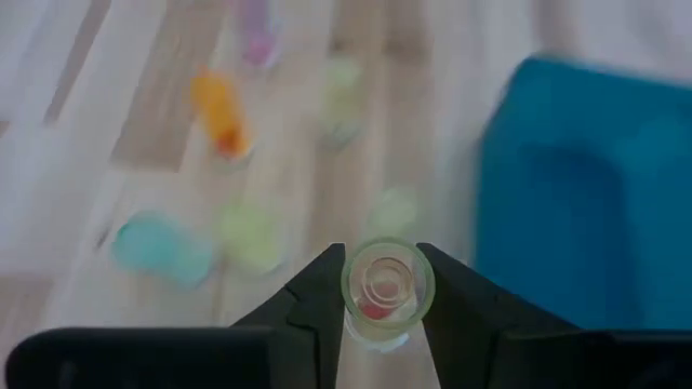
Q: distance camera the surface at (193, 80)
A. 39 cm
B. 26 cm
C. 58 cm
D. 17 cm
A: B
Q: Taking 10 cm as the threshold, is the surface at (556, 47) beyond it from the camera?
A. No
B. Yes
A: B
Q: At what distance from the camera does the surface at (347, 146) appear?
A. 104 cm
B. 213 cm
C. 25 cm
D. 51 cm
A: C
